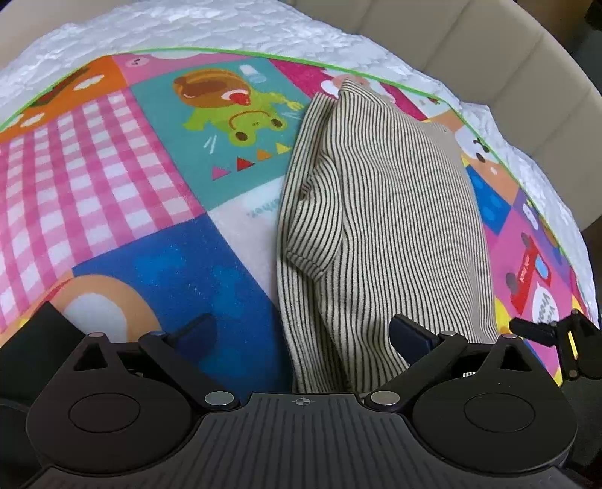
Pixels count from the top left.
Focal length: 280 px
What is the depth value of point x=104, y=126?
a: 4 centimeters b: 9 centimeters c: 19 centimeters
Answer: c
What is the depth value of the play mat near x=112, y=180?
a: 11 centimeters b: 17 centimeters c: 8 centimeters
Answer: b
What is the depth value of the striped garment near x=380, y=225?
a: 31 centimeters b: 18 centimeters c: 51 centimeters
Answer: b
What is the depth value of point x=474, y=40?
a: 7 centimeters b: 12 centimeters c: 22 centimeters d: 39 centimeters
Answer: d
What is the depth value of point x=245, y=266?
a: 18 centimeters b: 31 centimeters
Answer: a
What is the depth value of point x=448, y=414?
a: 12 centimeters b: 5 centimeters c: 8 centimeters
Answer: b
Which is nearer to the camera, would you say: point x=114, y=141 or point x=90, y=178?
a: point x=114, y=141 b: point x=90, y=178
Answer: b
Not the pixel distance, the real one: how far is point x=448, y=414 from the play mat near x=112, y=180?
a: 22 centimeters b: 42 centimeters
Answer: a
